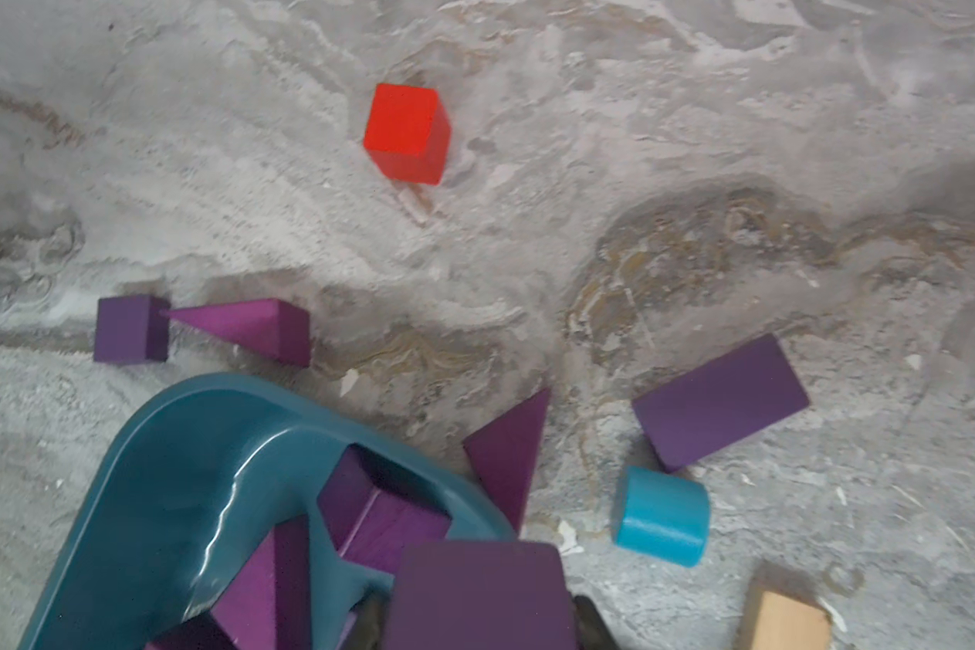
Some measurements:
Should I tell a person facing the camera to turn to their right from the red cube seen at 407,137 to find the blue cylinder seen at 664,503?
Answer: no
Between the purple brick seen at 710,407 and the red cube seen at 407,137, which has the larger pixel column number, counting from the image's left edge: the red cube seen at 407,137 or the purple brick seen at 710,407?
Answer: the purple brick
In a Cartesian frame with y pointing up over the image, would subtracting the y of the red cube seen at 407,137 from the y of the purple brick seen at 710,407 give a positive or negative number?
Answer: negative
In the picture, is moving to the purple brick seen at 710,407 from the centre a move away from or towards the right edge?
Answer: towards
